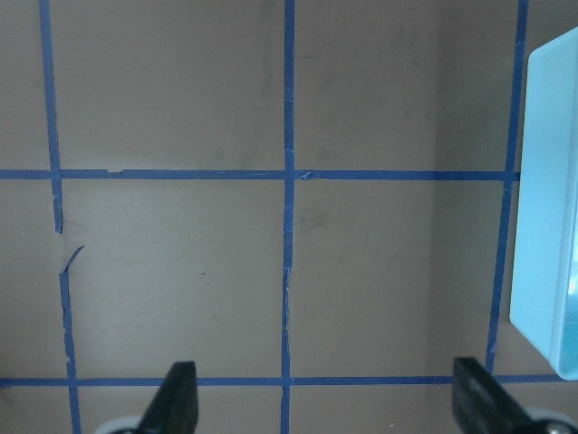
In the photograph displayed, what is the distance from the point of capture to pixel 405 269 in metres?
0.470

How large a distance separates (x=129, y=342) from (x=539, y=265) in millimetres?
445

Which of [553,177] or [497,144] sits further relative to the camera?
[497,144]

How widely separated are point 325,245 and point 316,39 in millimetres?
215

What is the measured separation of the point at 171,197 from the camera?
1.478 ft

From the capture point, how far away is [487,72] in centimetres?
43.4

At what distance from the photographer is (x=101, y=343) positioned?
479mm

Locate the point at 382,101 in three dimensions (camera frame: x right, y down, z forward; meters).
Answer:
(0.097, -0.120, 0.437)

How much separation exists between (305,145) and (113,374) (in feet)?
1.118

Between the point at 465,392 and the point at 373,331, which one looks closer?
the point at 465,392

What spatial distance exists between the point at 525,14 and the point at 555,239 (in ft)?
0.755

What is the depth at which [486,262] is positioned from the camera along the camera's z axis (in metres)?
0.470

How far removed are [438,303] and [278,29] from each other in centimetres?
34.3

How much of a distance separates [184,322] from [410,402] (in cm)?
28.3

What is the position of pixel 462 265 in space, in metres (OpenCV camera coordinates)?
(0.194, 0.054, 0.470)

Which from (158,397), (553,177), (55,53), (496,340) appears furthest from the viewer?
(496,340)

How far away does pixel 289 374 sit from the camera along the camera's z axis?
1.608ft

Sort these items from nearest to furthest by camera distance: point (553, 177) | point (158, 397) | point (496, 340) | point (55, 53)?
point (158, 397) → point (553, 177) → point (55, 53) → point (496, 340)

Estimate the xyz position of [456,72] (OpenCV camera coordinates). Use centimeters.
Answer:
(17.2, -14.9, 43.3)

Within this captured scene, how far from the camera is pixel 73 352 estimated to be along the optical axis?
480 mm

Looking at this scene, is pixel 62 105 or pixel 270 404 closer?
pixel 62 105

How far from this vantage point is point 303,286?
47.1cm

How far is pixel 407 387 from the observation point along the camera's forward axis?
497 mm
